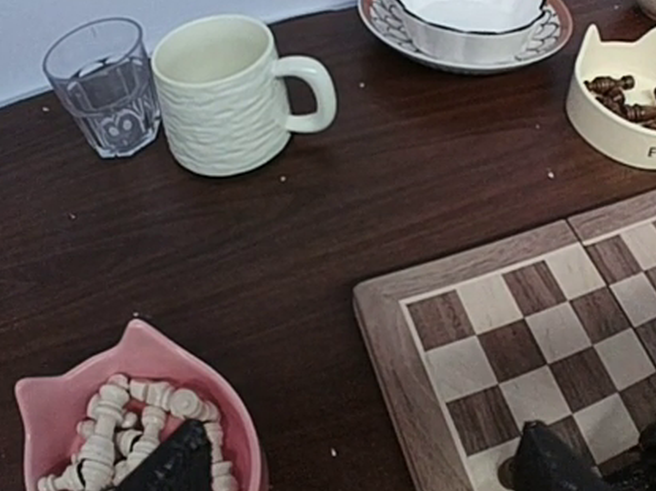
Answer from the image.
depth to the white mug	34.4 cm
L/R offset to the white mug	Left 9.1 cm
